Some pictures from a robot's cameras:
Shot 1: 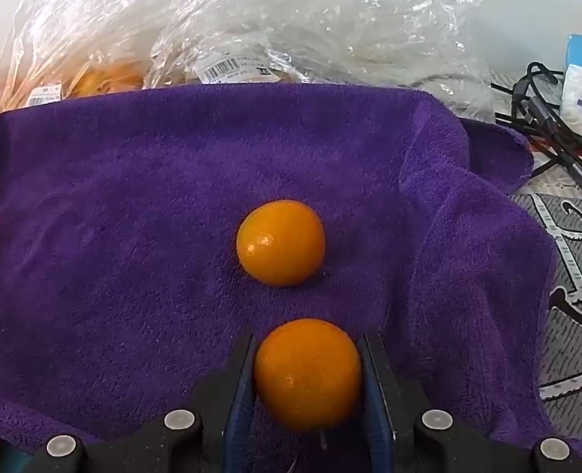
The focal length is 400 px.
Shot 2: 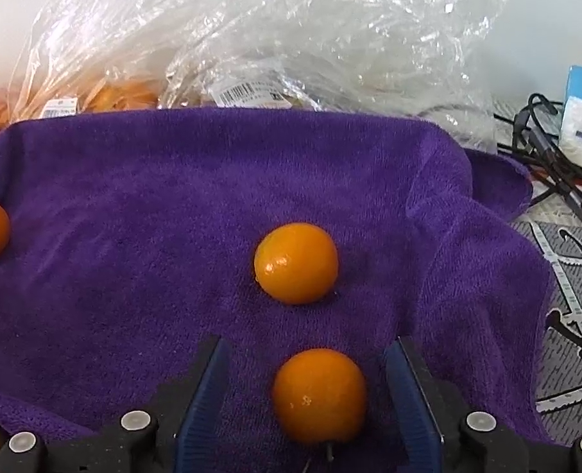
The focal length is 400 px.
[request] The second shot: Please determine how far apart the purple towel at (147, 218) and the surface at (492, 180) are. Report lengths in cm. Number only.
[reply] 20.1
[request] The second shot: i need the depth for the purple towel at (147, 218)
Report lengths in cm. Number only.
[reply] 21.4
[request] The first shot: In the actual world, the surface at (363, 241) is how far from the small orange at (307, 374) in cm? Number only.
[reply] 8.7
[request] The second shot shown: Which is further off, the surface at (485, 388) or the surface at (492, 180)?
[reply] surface at (492, 180)
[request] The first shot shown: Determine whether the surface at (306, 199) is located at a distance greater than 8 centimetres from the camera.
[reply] Yes.
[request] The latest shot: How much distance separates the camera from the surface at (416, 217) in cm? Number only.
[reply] 18.3
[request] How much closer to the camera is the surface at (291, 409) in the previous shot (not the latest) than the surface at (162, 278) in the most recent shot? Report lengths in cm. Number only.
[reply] 8.4
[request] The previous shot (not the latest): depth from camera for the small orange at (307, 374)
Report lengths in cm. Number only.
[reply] 9.7
